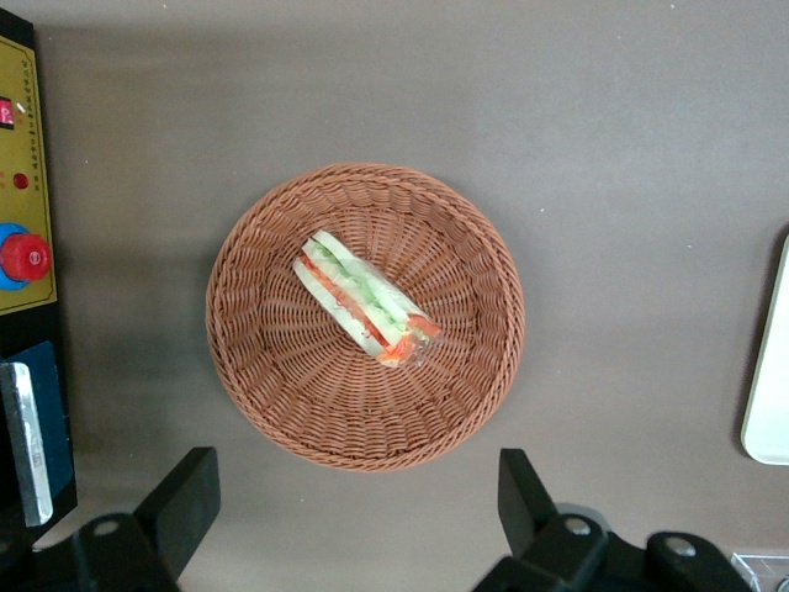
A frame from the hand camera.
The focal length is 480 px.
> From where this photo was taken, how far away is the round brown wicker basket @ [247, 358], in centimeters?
46.9 cm
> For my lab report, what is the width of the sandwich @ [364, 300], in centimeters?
5.3 cm
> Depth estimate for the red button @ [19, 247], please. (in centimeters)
39.7 cm
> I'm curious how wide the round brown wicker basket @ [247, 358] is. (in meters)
0.290 m
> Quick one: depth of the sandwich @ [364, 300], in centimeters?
38.1 cm
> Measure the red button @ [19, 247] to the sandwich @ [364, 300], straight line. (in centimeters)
29.3 cm
